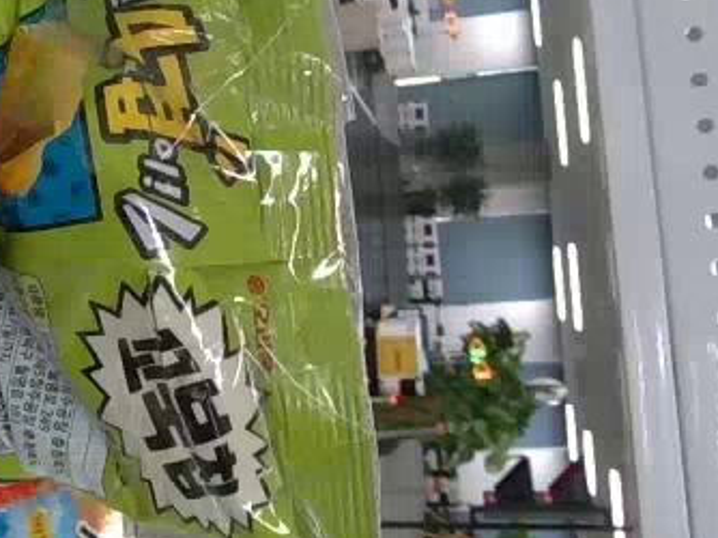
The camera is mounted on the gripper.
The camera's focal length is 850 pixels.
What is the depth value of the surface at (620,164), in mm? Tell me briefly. 301 millimeters from the camera.
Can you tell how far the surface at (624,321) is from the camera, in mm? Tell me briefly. The camera is 298 millimeters from the surface at (624,321).
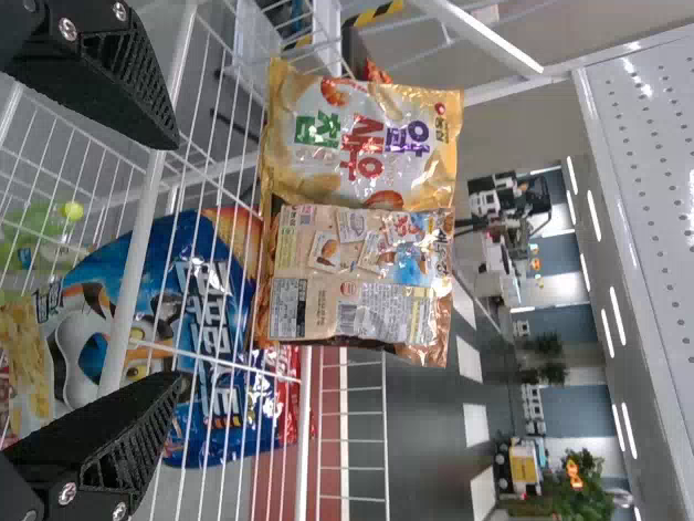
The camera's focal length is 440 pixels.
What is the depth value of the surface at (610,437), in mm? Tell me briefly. 6426 millimeters from the camera.
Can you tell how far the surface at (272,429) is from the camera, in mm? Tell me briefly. The camera is 475 millimeters from the surface at (272,429).
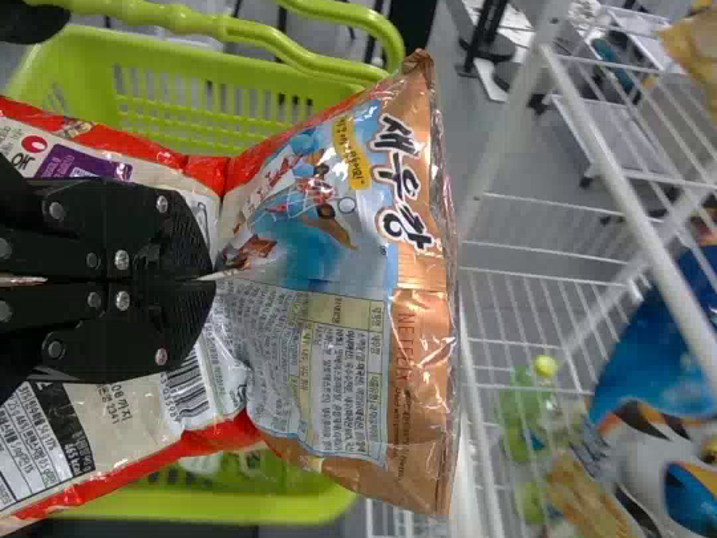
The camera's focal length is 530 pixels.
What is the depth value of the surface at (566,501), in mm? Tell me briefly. 437 millimeters from the camera.
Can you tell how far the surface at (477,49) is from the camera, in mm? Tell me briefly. The camera is 2522 millimeters from the surface at (477,49).
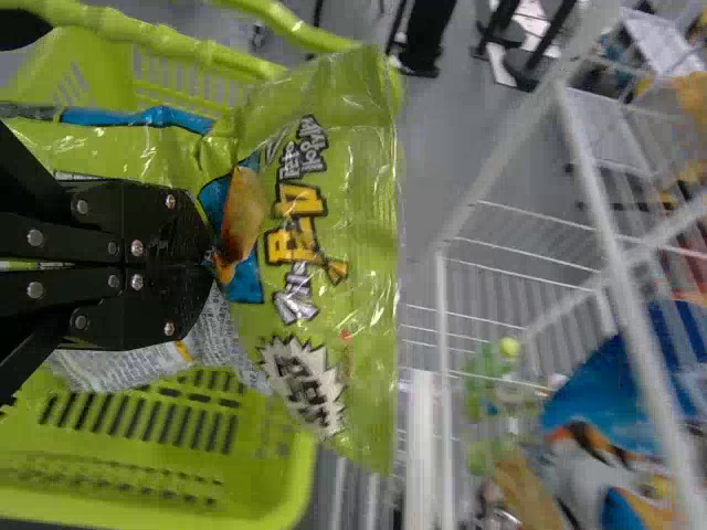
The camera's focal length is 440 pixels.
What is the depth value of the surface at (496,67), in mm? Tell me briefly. 2299 millimeters from the camera.
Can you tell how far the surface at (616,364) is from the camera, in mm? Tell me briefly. The camera is 366 millimeters from the surface at (616,364).
